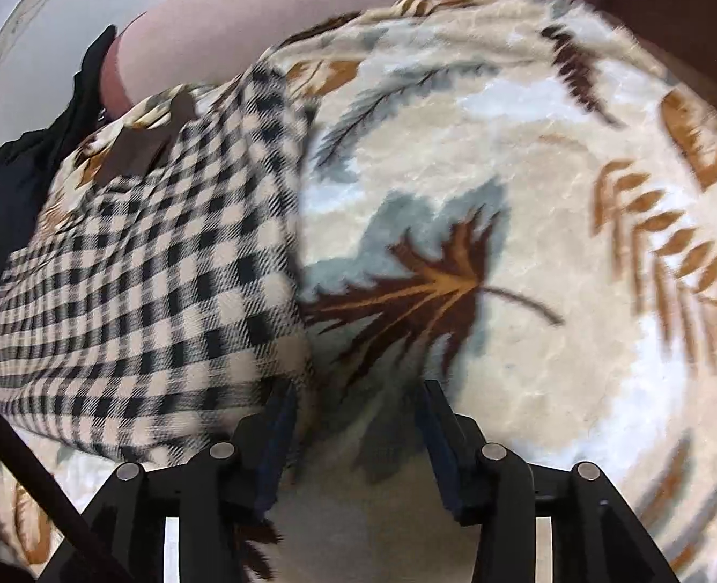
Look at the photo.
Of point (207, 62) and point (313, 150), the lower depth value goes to point (313, 150).
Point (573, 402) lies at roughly 10.9 centimetres from the camera.
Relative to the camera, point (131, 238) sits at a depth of 19.8 centimetres.
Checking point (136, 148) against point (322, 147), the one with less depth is point (322, 147).
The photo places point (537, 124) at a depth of 17.6 centimetres.
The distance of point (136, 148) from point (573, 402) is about 46.9 centimetres.
